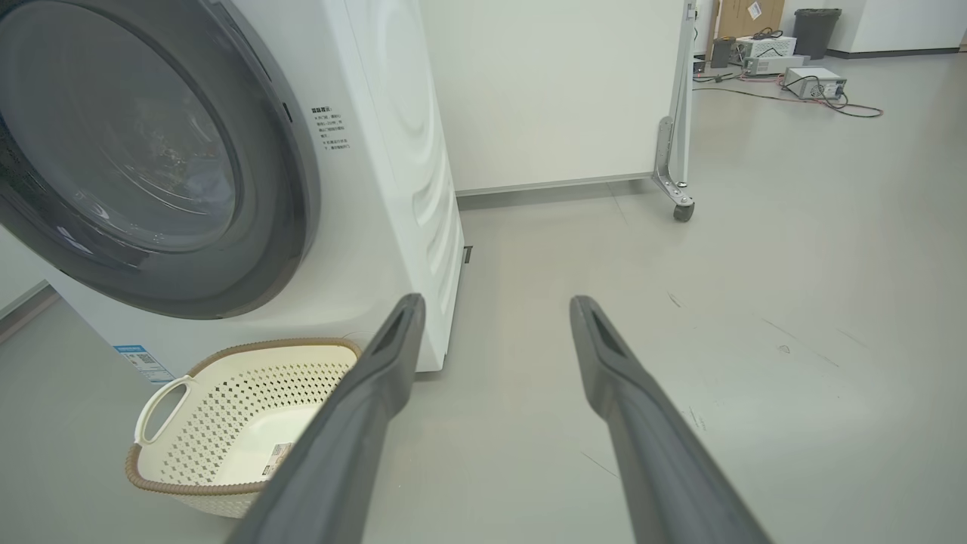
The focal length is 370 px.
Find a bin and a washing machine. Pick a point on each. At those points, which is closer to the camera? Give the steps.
Bin: at (814, 20), depth ≈ 231.1 cm
Washing machine: at (267, 168), depth ≈ 38.0 cm
Depths: 38.0 < 231.1
Closer: washing machine
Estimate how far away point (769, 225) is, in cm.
91.5
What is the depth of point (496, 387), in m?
0.634
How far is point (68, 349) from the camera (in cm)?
86.2
